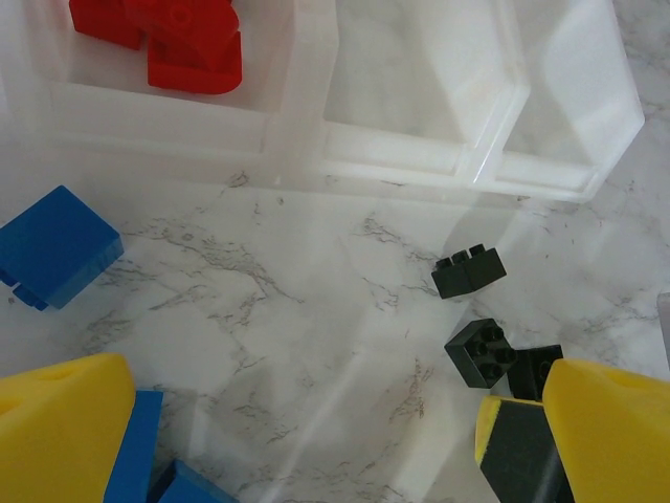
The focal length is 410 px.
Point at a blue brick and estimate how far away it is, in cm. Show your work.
Location: (56, 246)
Edges: (22, 214), (86, 286)
Apparent size = √((86 - 22)² + (286 - 214)²) = 96 px
Actual size ≈ 3.9 cm
Depth = focal length · actual size / apparent size = 410 · 3.9 / 96 = 16.7 cm
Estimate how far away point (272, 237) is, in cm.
23.6
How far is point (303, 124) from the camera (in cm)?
20.5
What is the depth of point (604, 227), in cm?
35.9
